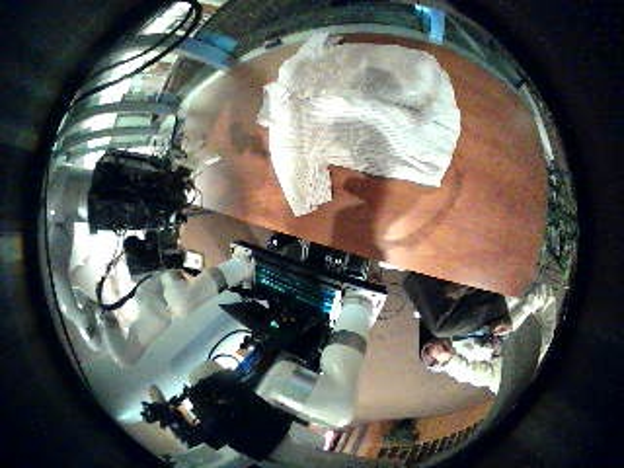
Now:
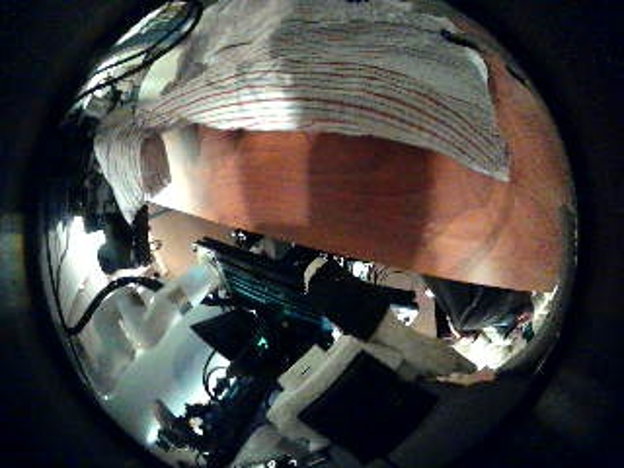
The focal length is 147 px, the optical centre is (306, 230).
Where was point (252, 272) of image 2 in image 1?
[280, 266]
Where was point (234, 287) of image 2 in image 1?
[260, 279]
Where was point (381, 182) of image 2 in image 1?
[359, 219]
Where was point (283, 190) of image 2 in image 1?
[318, 218]
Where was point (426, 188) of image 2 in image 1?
[377, 222]
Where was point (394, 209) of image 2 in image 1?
[364, 230]
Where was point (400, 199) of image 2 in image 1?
[366, 227]
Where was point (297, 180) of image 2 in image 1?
[325, 214]
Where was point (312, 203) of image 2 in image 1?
[330, 225]
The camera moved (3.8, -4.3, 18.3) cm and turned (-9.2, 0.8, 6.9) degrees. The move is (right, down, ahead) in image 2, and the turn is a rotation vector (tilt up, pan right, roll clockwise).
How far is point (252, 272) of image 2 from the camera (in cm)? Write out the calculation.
Same point in image 1: (280, 266)
Lens distortion: small
Corrected for the turn = (280, 266) rotated by (9.2, -0.8, -6.9) degrees = (282, 245)
Shift in x = 282 - 252 = 30 px
Pixels from centre = 282 - 306 = -24 px
Depth = (focal length × move right - pixels from centre × move ahead) / shift = (147 × 3.8 - (-24) × 18.3) / 30 = (558.6 - (-439.2)) / 30 = 997.8 / 30 = 33.3 cm
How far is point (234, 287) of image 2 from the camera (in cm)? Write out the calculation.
Same point in image 1: (260, 279)
Lens distortion: too large to triangulate
Estimated depth ≈ 39.2 cm
